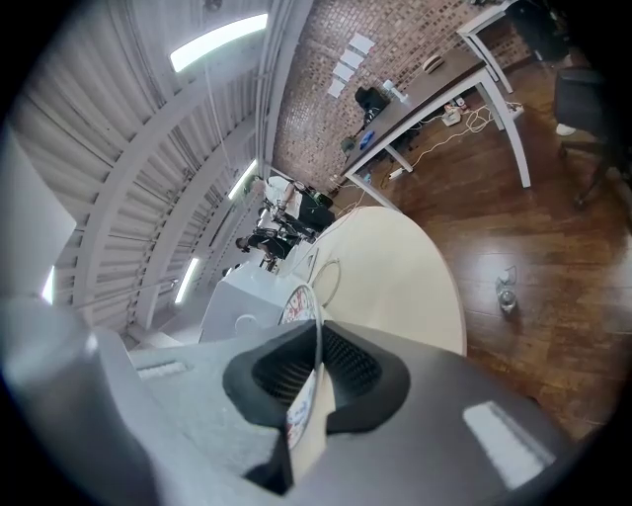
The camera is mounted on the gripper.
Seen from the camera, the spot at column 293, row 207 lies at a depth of 69 in.
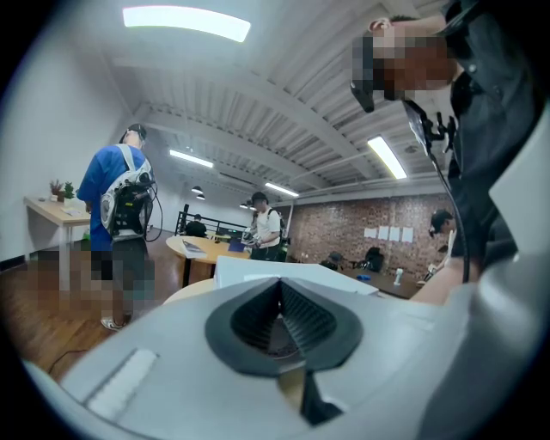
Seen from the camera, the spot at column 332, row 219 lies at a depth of 145 in.
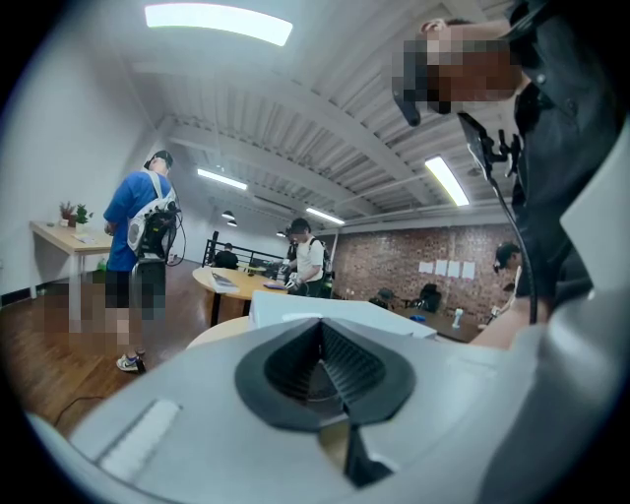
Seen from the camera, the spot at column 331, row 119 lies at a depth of 52 in.
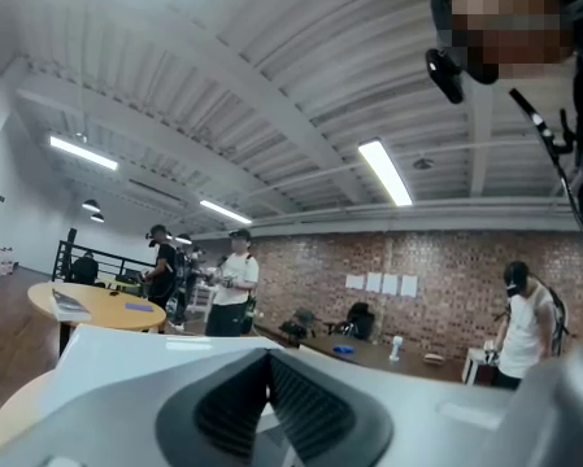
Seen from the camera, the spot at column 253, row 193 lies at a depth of 122 in.
